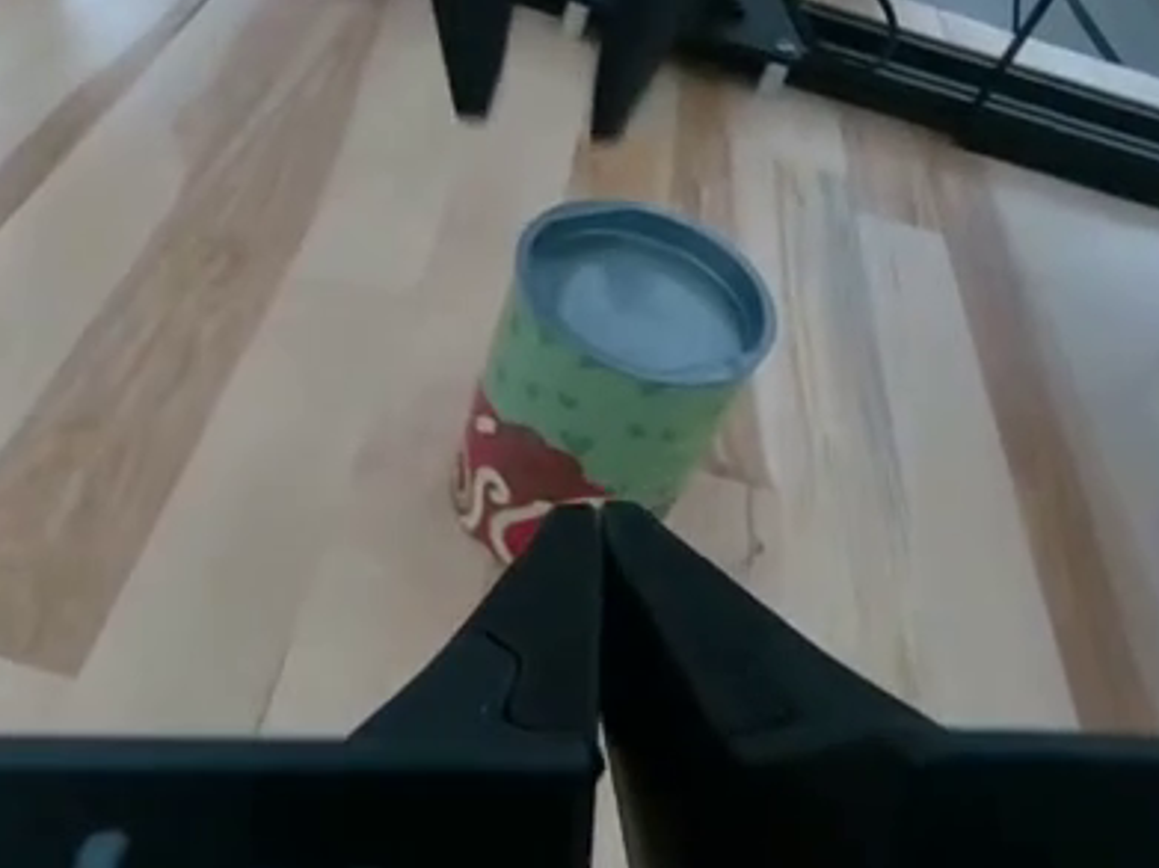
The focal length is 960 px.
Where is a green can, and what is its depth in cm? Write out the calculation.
Location: (635, 336)
Edges: (491, 358), (719, 424)
Span in the image = √((719 - 491)² + (424 - 358)²) = 237 px
Real span ≈ 5.7 cm
Depth = focal length · real span / span in the image = 960 · 5.7 / 237 = 23.1 cm
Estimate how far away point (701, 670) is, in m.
0.067
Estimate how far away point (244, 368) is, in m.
0.294
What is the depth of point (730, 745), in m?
0.059
